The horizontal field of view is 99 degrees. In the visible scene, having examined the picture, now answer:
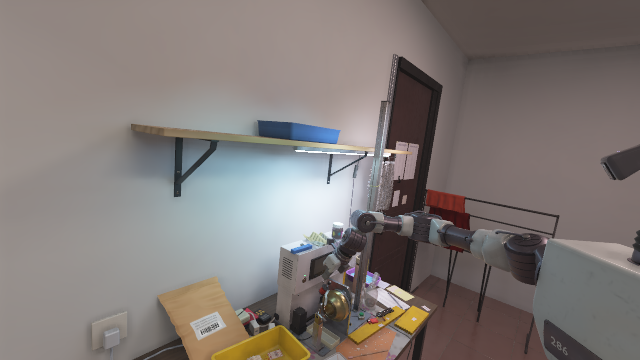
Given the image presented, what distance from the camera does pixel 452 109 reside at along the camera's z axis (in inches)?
115.47

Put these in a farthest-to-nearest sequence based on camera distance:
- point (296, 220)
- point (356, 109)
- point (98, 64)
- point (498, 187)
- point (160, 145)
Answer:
point (498, 187), point (356, 109), point (296, 220), point (160, 145), point (98, 64)

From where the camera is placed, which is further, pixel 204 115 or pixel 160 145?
pixel 204 115

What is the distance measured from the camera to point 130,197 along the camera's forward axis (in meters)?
0.794

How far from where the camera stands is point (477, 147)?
3033mm

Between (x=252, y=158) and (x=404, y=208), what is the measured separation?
1.678 meters

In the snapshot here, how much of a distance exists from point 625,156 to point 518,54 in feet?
9.810

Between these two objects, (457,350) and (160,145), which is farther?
(457,350)

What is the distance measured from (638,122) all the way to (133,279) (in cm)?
359.4

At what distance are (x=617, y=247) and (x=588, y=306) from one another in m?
0.170

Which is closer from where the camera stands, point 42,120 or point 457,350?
point 42,120

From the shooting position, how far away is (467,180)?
3.110 metres

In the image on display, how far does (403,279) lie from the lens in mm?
2648

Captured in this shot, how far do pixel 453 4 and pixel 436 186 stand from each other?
5.574ft

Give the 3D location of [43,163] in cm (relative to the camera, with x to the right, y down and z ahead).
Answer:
(-65.0, -3.9, 64.6)

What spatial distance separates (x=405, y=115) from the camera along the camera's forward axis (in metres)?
2.084

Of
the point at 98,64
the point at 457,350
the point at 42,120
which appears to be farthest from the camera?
the point at 457,350

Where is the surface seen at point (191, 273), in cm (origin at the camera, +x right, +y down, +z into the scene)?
(-45.8, 33.3, 98.0)

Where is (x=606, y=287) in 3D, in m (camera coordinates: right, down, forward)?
(0.483, 0.181, 0.463)

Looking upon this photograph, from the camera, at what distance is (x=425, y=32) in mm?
2095

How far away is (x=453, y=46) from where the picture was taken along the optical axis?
2.617 meters

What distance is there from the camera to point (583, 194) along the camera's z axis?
250.2 centimetres

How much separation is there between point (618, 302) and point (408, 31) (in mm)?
1892
